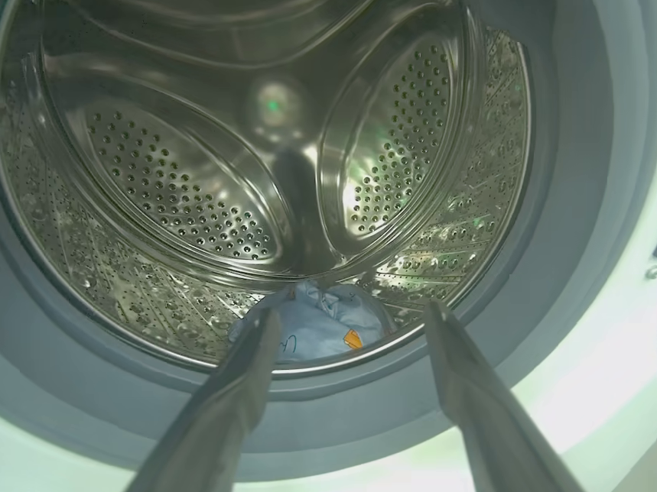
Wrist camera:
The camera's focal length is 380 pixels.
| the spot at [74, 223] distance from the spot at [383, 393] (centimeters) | 37 |
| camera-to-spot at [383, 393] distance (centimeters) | 26 |
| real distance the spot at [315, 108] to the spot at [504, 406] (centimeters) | 45 |
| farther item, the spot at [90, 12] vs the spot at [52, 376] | spot at [90, 12] |
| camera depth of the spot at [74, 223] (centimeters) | 42 |
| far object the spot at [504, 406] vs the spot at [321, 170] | spot at [321, 170] |
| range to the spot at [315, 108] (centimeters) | 46 |
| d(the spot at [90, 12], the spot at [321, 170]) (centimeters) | 29 |
